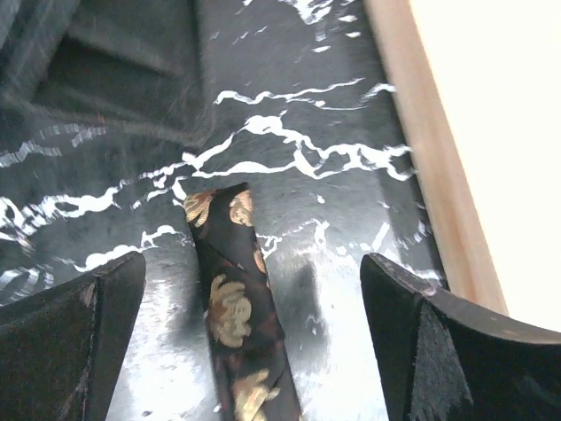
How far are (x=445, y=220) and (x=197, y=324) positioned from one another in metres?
0.150

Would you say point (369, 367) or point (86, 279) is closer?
point (86, 279)

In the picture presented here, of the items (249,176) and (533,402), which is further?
(249,176)

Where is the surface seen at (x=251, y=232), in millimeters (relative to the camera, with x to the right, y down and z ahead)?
(-14, 11, 187)

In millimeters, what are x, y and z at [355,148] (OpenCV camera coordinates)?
(46, -38, 237)

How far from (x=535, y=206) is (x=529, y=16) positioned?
128 mm

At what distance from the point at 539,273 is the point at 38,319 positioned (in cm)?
25.2

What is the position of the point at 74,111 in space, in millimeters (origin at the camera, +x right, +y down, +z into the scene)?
(-58, -28, 106)

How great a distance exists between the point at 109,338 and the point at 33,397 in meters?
0.038

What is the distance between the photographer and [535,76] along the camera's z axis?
0.249 meters

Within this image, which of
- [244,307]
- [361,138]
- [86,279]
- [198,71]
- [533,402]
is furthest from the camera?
[361,138]

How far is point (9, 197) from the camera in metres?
0.216

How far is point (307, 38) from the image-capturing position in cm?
24.6

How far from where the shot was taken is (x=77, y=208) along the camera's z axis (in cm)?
21.8

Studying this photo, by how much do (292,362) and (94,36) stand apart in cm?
18.2

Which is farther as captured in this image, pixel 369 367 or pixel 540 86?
pixel 540 86

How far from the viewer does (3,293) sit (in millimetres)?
207

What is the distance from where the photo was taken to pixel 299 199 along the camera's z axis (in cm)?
22.9

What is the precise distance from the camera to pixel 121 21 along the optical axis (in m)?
0.104

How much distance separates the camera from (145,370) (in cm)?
20.6

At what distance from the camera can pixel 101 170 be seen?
0.222m

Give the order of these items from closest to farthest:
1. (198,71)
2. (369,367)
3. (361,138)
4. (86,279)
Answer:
1. (86,279)
2. (198,71)
3. (369,367)
4. (361,138)
